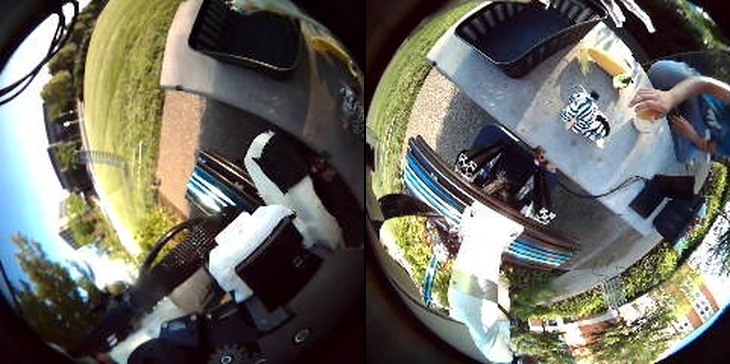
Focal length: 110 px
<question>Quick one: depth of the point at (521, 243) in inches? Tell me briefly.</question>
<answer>11.7 inches.</answer>
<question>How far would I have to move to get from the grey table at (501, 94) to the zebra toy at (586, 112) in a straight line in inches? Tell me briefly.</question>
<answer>Around 10.6 inches.</answer>
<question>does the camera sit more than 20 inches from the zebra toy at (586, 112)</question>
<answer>No.</answer>
